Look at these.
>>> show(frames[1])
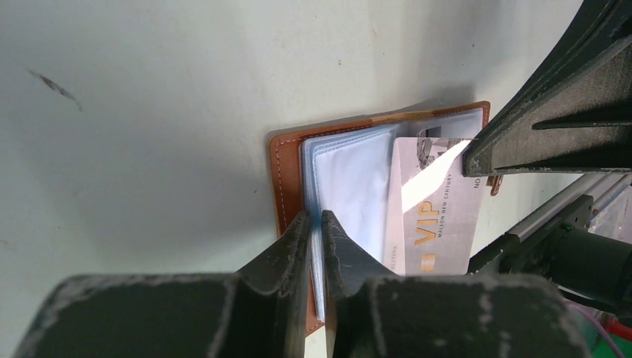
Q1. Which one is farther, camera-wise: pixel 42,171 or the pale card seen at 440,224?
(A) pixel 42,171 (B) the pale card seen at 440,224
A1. B

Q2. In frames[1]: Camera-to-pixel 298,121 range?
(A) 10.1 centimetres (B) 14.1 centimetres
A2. B

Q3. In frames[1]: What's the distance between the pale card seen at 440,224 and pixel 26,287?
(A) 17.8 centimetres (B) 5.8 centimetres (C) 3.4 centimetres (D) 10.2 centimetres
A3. A

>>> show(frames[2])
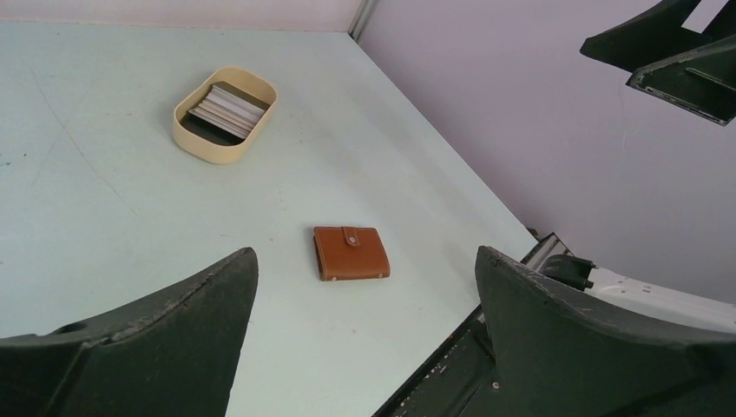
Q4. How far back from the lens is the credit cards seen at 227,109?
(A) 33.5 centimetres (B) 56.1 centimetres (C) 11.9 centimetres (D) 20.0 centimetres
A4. B

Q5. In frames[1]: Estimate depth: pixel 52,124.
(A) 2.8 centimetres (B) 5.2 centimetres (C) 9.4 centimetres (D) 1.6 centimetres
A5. C

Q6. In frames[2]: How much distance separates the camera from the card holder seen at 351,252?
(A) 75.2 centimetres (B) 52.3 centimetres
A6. B

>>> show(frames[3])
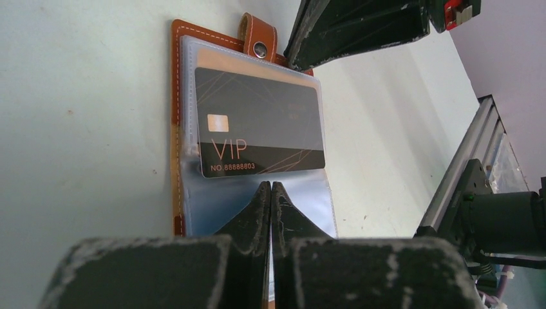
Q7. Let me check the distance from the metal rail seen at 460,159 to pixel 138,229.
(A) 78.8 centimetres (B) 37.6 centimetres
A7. B

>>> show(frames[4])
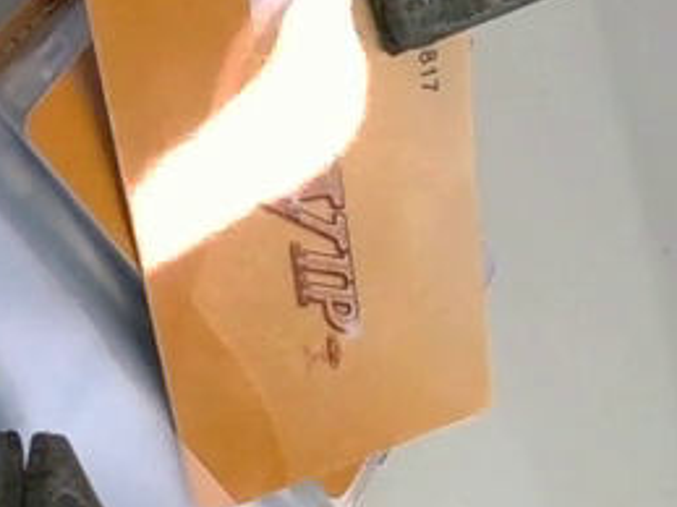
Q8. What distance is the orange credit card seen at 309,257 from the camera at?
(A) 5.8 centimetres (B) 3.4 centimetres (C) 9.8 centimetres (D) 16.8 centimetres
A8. D

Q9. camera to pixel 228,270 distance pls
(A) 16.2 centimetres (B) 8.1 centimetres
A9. A

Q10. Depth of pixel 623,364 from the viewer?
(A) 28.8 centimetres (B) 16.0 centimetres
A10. A

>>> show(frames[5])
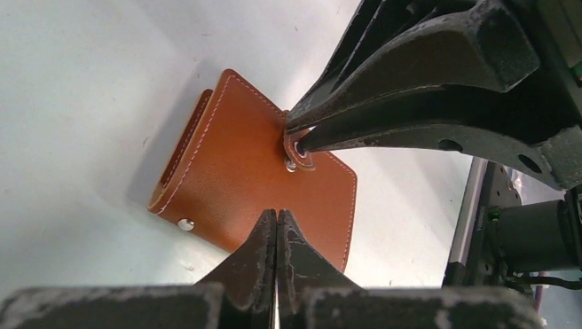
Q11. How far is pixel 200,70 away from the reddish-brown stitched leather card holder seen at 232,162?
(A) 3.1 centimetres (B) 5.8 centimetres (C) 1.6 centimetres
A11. B

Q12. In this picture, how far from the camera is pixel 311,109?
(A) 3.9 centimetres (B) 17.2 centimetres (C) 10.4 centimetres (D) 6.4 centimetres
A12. B

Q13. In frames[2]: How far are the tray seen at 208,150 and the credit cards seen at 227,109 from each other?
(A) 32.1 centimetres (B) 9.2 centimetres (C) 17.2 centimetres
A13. B

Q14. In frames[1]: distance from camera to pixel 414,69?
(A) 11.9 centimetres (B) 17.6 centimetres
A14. B

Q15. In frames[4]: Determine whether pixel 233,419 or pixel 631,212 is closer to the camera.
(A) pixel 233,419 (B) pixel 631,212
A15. A

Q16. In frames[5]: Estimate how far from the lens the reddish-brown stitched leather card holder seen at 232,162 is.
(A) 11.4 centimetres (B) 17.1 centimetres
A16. B

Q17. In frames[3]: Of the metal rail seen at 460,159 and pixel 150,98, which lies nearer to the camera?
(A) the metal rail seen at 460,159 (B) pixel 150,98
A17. B

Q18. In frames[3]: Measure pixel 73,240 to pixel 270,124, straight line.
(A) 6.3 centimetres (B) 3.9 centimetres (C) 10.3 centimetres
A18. C

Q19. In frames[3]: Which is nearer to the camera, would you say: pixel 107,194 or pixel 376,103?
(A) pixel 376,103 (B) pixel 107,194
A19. B

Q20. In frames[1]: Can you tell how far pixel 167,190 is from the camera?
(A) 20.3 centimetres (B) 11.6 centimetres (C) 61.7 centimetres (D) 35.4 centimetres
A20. B

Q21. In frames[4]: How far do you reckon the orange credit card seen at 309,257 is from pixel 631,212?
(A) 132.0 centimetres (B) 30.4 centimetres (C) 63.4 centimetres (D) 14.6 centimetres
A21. D

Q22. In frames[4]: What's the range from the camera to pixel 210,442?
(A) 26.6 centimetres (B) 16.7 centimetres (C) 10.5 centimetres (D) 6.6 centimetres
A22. B

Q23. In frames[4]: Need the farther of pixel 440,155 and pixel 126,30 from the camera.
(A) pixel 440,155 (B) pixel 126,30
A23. A

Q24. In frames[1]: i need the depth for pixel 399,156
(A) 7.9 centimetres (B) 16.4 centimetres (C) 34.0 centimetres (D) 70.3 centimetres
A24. B

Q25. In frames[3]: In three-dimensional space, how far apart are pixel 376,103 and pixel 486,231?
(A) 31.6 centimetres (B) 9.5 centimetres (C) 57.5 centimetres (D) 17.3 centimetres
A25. D

